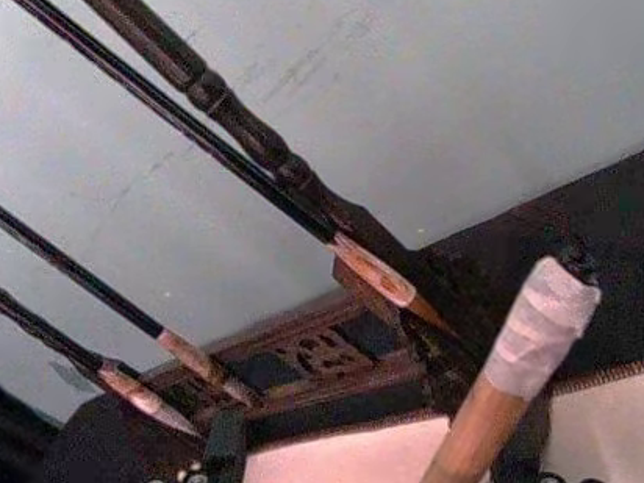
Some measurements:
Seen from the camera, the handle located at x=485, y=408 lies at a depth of 15.4 cm.
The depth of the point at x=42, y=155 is 52.3 cm.
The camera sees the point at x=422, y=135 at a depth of 39.0 cm.
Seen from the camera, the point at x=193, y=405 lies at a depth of 39.9 cm.
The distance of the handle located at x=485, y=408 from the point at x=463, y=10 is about 23.9 cm.
